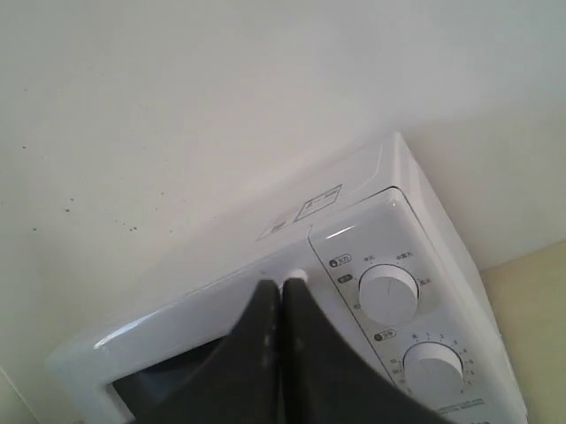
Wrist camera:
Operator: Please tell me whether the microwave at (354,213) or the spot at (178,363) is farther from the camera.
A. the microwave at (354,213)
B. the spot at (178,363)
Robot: B
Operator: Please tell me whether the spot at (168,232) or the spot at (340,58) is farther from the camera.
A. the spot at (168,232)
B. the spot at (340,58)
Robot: A
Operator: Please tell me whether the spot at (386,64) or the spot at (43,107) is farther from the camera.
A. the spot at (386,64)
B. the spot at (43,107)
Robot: B
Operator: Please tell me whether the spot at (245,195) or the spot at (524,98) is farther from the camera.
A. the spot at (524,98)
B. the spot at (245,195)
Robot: B
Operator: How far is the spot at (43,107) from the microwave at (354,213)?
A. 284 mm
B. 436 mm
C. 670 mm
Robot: C
